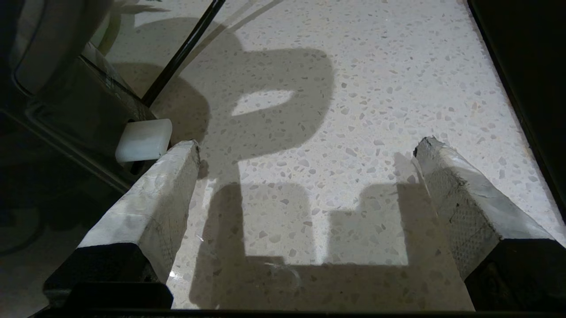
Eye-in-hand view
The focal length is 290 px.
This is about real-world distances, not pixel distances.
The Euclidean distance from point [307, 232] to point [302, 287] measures 0.023 metres.
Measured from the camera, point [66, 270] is 0.069 metres away.
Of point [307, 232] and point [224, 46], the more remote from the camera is point [224, 46].
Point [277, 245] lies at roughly 0.127 metres from the camera.
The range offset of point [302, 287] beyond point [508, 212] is 0.035 metres.
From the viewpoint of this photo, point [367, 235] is 0.123 metres away.
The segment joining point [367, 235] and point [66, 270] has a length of 0.104 metres.
